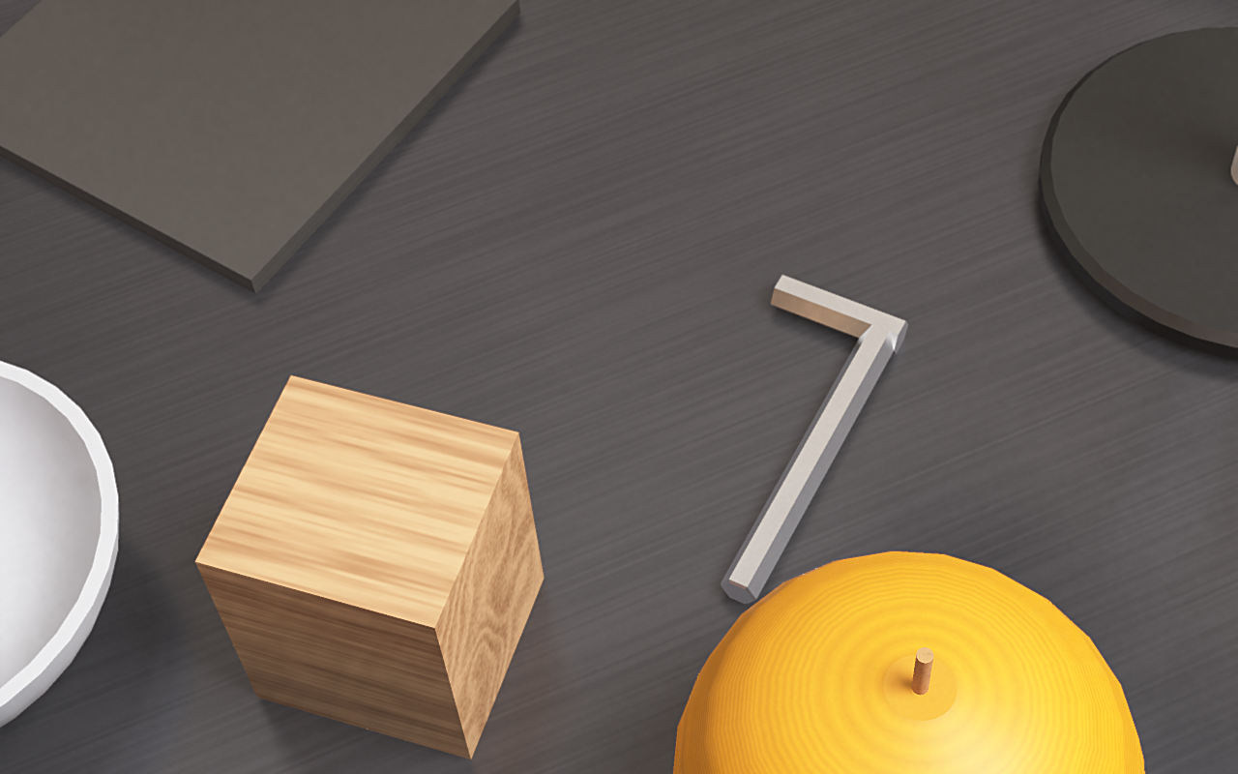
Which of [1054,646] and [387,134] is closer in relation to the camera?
[1054,646]

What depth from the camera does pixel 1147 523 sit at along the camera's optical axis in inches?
15.20

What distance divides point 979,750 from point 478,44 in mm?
237

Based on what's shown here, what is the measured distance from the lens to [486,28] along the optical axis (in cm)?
46.7

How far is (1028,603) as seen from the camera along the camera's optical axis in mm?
310

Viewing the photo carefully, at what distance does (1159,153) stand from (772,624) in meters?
0.175

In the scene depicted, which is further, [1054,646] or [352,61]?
[352,61]

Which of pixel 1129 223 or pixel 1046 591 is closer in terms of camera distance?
pixel 1046 591

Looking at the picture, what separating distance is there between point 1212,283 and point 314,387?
0.186 metres

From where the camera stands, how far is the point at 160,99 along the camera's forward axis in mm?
460

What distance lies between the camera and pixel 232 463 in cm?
40.6

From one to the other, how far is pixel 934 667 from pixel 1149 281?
0.477 ft

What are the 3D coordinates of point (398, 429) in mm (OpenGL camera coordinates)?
(-38, -7, -347)

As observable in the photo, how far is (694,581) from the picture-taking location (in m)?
0.384

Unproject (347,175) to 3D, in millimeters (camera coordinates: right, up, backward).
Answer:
(-60, 47, -443)

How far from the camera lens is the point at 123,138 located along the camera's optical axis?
453mm

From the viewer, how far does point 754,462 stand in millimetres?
399
